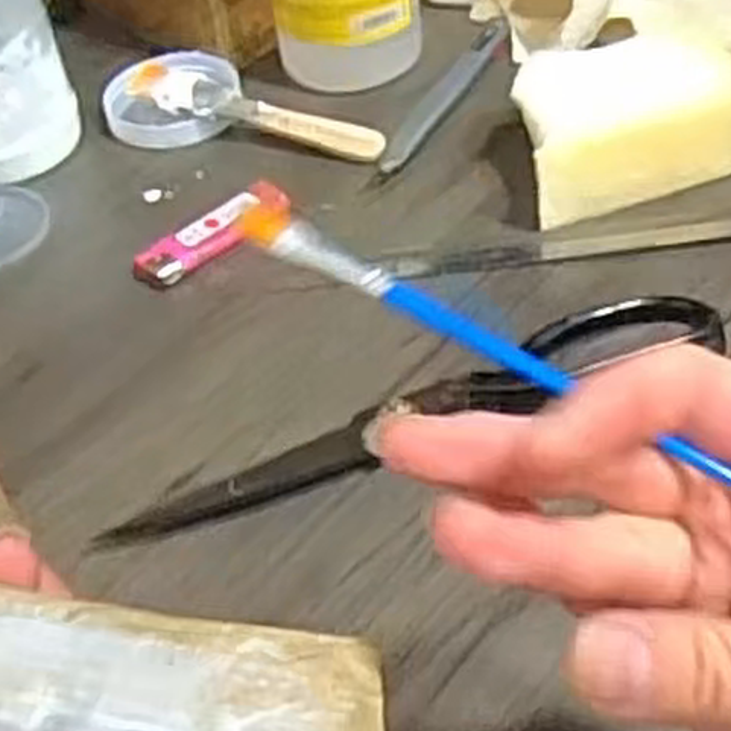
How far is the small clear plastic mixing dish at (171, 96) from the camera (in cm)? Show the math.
Edges: (101, 98), (239, 98)
Actual span ≈ 7.2 cm
Span in the image = 239 - 101 = 138 px
Focal length ≈ 1190 px
Depth = focal length × actual span / span in the image = 1190 × 7.2 / 138 = 62.1 cm
